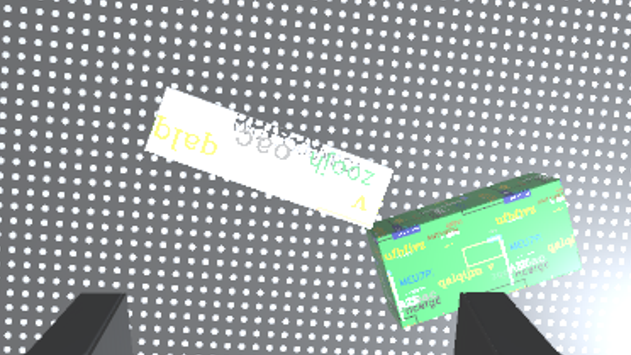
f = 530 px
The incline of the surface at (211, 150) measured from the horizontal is 0 degrees.
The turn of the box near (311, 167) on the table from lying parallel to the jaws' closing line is 20 degrees.
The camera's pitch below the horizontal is 80 degrees.
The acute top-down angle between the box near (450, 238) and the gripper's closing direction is 17 degrees.
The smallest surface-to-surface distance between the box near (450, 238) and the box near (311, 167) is 0.8 centimeters.
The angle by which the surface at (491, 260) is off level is 0 degrees.
